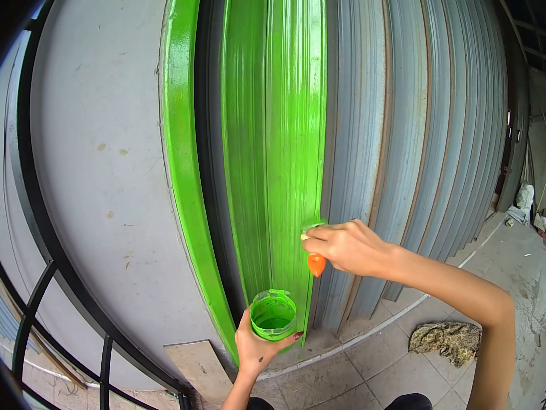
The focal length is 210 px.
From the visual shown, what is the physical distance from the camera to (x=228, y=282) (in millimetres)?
443

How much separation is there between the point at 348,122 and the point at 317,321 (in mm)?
678

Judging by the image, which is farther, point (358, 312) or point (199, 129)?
point (358, 312)

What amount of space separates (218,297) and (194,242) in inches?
5.24

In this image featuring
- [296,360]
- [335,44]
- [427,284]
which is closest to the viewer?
[427,284]

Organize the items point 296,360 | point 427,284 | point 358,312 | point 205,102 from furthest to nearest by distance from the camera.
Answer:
point 358,312 → point 296,360 → point 205,102 → point 427,284

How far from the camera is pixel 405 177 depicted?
48.3 centimetres

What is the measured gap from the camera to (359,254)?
9.31 inches

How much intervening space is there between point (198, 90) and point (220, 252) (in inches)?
11.97

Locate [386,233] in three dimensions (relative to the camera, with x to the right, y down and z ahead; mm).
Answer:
(339, 85, 564)

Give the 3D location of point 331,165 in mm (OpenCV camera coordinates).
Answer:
(126, -87, 445)

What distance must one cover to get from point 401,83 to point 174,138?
513mm

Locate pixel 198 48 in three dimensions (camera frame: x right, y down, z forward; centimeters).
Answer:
(-12.5, -25.1, 25.3)

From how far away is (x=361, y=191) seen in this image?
1.477ft

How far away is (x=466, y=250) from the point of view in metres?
0.96

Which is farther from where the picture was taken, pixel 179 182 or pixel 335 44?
pixel 335 44

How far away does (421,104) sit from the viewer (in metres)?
0.39

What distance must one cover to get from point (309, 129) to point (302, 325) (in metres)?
0.54

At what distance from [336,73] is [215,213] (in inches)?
14.63

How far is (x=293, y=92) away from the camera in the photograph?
0.33 meters

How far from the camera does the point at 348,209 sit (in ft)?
1.58

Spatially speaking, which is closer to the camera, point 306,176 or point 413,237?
point 306,176

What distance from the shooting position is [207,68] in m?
0.26
